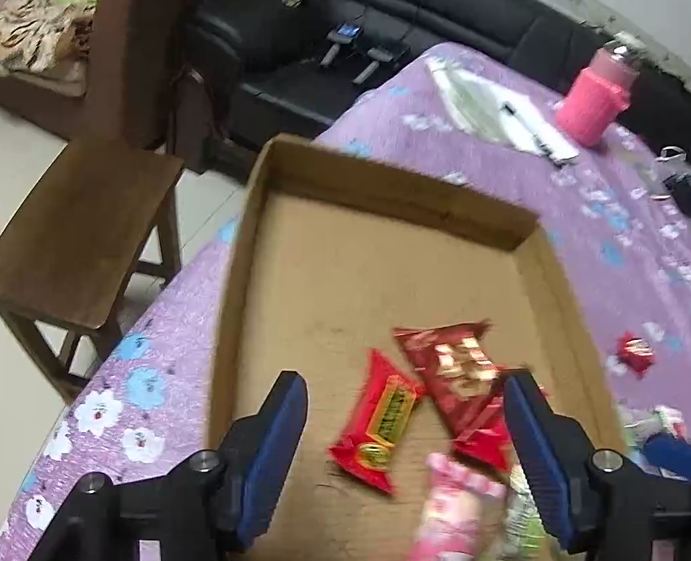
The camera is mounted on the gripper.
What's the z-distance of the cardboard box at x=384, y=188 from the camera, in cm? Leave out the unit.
25.7
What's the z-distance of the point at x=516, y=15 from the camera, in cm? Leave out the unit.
112.1
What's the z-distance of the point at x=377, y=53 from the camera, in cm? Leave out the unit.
118.4
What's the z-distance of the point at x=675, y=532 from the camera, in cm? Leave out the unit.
5.2
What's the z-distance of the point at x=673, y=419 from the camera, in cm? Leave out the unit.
22.5
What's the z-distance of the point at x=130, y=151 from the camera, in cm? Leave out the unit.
65.1
